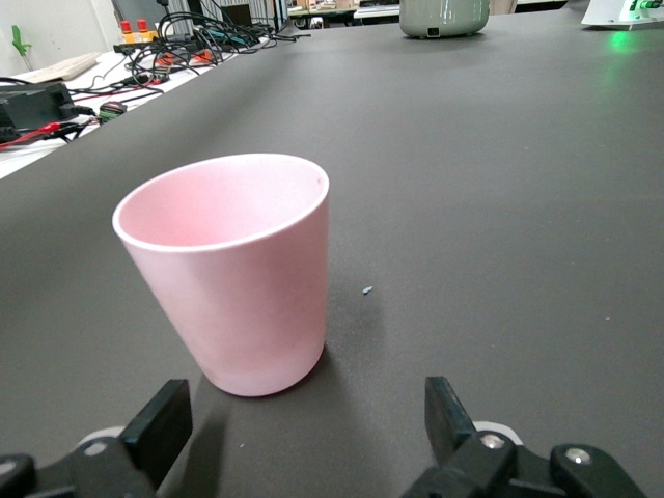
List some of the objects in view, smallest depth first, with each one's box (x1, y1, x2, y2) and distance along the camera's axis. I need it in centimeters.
pink cup: [113, 154, 329, 396]; 11.4 cm
black power adapter: [0, 82, 83, 142]; 55.0 cm
white keyboard: [17, 52, 101, 83]; 105.0 cm

